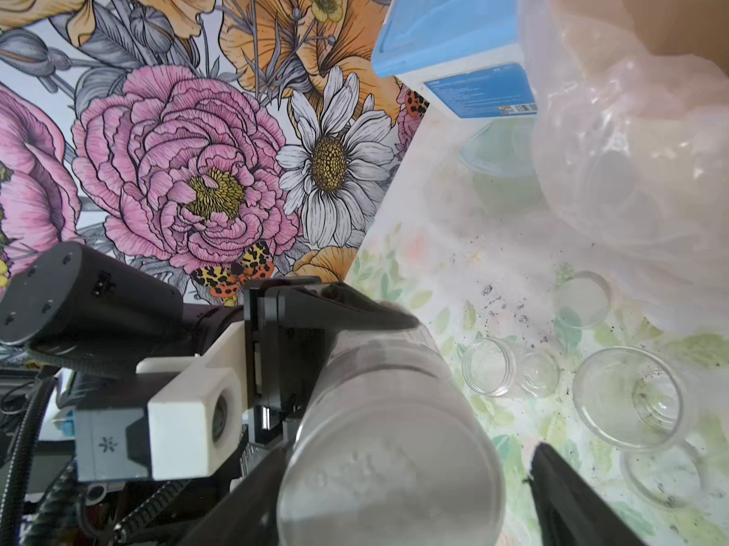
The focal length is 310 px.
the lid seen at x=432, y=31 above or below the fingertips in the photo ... above
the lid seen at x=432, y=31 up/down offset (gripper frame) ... up by 181 mm
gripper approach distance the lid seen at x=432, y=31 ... 405 mm
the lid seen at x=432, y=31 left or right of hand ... right
